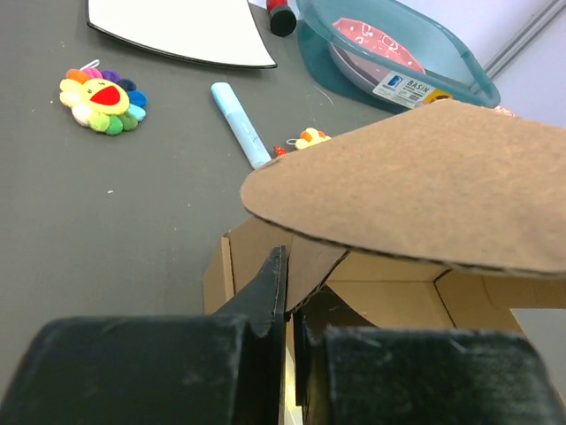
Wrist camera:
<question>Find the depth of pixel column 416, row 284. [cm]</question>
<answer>34.8 cm</answer>
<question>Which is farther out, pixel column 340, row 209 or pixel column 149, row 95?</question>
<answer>Pixel column 149, row 95</answer>
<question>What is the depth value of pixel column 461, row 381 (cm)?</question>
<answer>3.0 cm</answer>
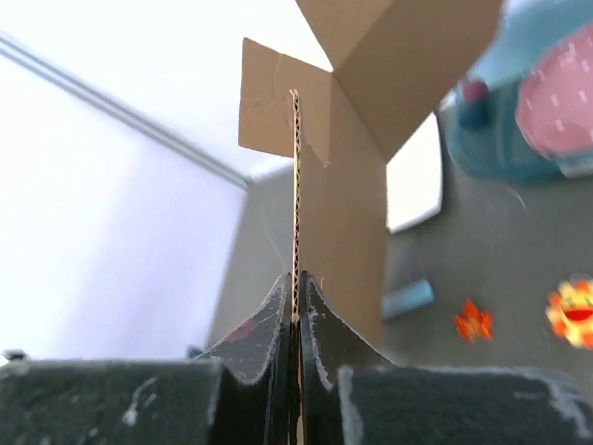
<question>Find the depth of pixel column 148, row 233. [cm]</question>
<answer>91.5 cm</answer>
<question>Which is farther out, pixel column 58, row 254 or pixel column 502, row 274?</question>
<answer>Pixel column 58, row 254</answer>
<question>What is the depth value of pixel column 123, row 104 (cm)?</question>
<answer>90.4 cm</answer>
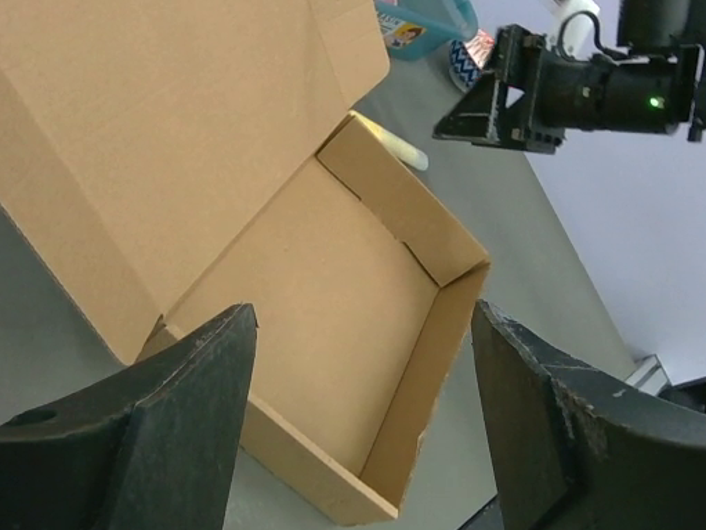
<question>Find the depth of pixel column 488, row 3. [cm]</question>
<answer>91.7 cm</answer>
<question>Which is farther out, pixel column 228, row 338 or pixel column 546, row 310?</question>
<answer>Pixel column 546, row 310</answer>
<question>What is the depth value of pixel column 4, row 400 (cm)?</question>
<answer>28.1 cm</answer>
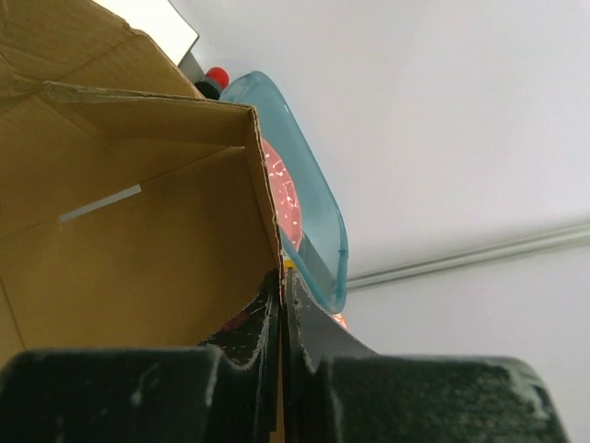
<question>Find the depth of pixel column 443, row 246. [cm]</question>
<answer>77.3 cm</answer>
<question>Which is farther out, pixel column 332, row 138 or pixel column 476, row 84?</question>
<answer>Pixel column 332, row 138</answer>
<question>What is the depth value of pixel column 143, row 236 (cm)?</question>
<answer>17.8 cm</answer>
